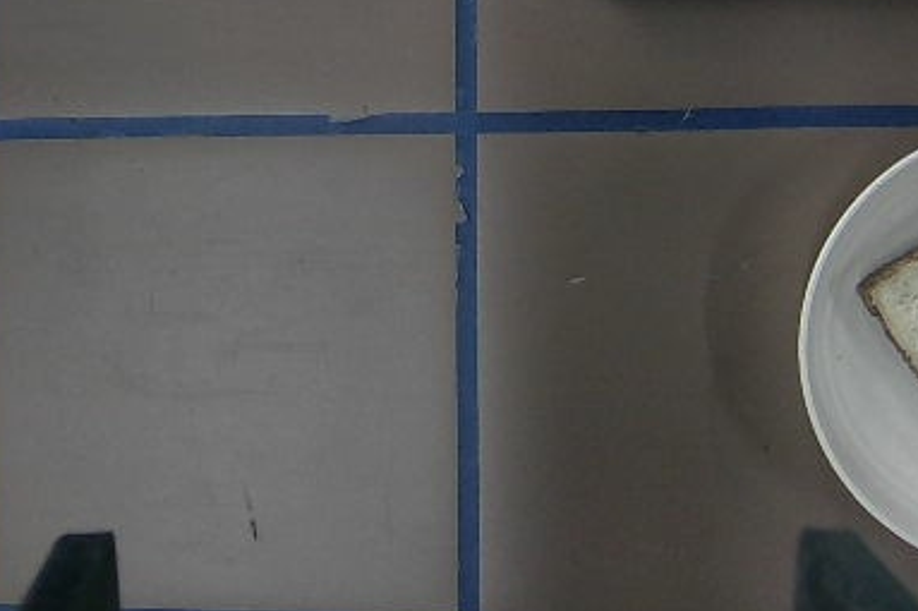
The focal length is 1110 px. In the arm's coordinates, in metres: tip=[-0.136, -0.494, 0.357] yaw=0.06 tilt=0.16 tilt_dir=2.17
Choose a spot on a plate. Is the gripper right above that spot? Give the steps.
Plate: pixel (895, 451)
Going straight down, the gripper lands at: (458, 301)
Gap right in the picture ≈ 0.195 m
Gap up in the picture ≈ -0.069 m
Picture right, in the arm's axes = (cos(yaw), sin(yaw)) = (cos(0.06), sin(0.06)) = (0.998, 0.060)
Picture up, in the arm's axes = (-sin(yaw), cos(yaw)) = (-0.060, 0.998)
Move = gap right × picture right + gap up × picture up = 0.195 × (0.998, 0.060) + (-0.069) × (-0.060, 0.998) = (0.199, -0.057) m
Target = tip + move = (-0.136, -0.494) + (0.199, -0.057) = (0.063, -0.551) m
Length of the move = √(0.199² + (-0.057)²) = 0.207 m
Lined up (within 0.02 m)? 0.207 ≥ 0.02, so no
